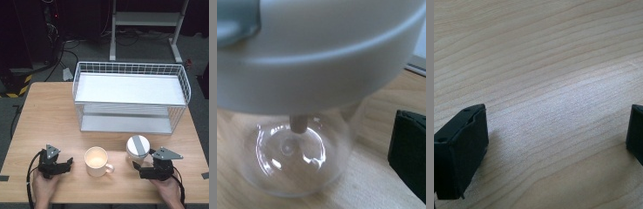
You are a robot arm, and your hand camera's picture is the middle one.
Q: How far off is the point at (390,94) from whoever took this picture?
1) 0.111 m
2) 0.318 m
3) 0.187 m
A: 3
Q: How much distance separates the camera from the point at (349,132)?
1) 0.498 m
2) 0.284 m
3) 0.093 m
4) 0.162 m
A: 4
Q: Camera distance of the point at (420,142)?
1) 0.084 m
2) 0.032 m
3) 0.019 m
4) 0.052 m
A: 1
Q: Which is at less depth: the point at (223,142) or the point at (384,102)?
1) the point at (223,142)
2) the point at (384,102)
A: 1
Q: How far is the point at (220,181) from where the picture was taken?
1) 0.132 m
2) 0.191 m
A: 1
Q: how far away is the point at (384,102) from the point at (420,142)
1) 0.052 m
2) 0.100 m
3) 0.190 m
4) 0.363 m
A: 2
